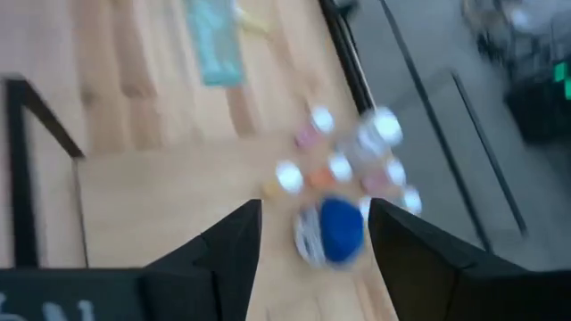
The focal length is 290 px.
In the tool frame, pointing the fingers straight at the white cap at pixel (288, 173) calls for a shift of 1.2 cm to the left and 6.1 cm down.
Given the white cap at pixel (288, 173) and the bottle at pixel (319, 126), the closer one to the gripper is the white cap.
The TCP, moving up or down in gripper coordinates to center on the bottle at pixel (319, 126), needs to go 2.4 cm down.
